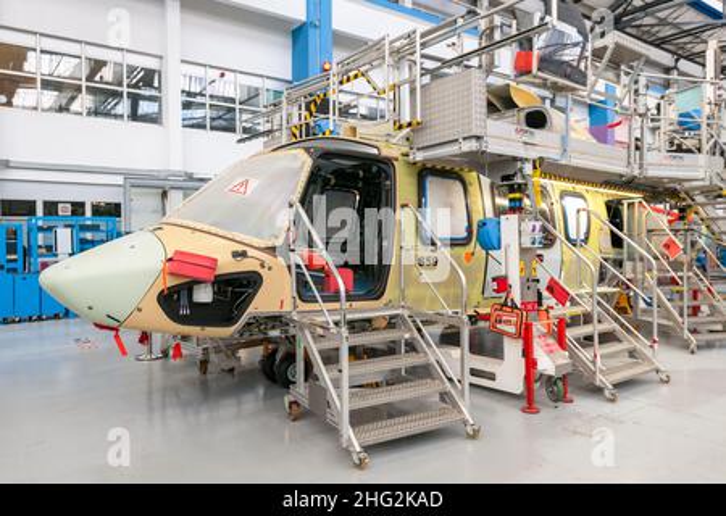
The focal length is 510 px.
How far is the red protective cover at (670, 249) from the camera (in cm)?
603.7
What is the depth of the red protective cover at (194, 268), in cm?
325.0
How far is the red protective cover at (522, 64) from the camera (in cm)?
446.9
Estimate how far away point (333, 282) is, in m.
3.933
